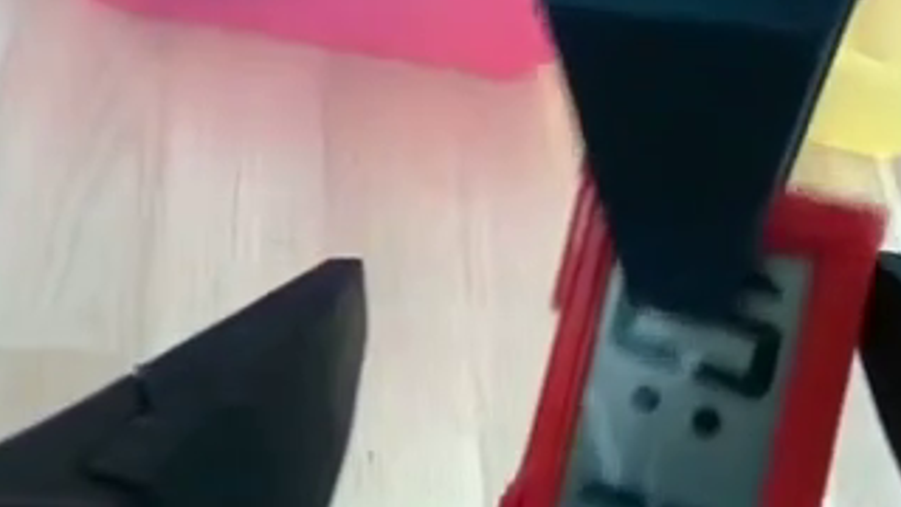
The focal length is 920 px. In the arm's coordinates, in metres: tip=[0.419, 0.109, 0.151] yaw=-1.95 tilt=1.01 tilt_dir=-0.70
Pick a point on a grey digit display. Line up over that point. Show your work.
Grey digit display: at (679, 412)
Where the gripper would land: (621, 299)
Error right in the picture ≈ 0.000 m
Error up in the picture ≈ -0.016 m
Picture right, in the arm's axes = (cos(yaw), sin(yaw)) = (cos(-1.95), sin(-1.95)) = (-0.370, -0.929)
Picture up, in the arm's axes = (-sin(yaw), cos(yaw)) = (0.929, -0.370)
Move = error right · picture right + error up · picture up = 0.000 · (-0.370, -0.929) + (-0.016) · (0.929, -0.370) = (-0.015, 0.006) m
Target = tip + move = (0.419, 0.109) + (-0.015, 0.006) = (0.404, 0.115) m
Distance to move = √((-0.015)² + 0.006²) = 0.016 m
Already lined up (within 0.02 m)? 0.016 < 0.02, so yes
